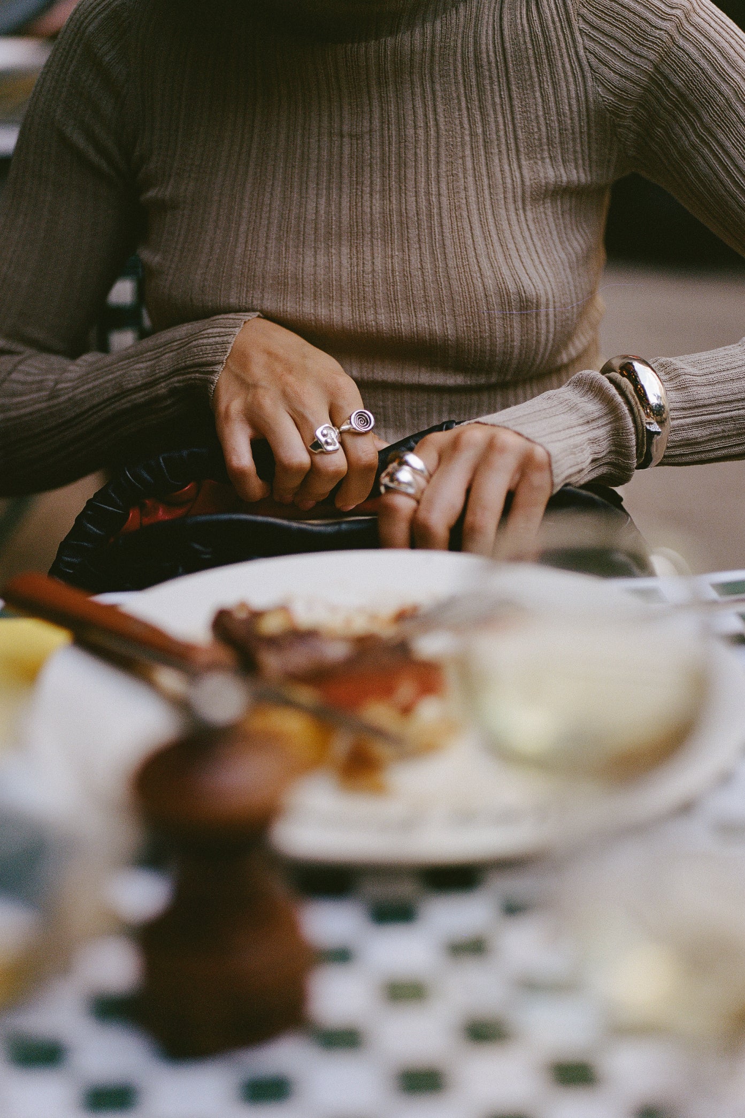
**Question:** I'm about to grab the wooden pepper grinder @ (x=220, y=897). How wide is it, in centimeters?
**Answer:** 4.5 cm

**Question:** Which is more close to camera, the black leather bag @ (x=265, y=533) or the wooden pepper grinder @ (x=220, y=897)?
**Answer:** the wooden pepper grinder

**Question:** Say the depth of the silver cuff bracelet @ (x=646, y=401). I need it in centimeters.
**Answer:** 82.4 cm

